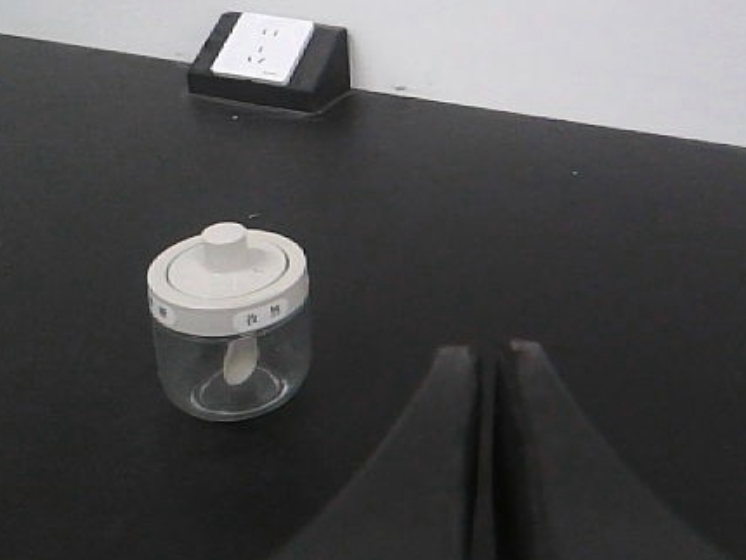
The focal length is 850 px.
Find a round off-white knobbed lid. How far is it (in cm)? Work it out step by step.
Position in the image: (231, 281)
Endpoints: (148, 279), (307, 279)
Apparent size = 307 - 148 = 159 px
Real size ≈ 7.8 cm
Distance = focal length × real size / apparent size = 850 × 7.8 / 159 = 41.7 cm
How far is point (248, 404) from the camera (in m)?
0.442
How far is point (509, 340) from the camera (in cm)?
53.2
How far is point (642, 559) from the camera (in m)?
0.068
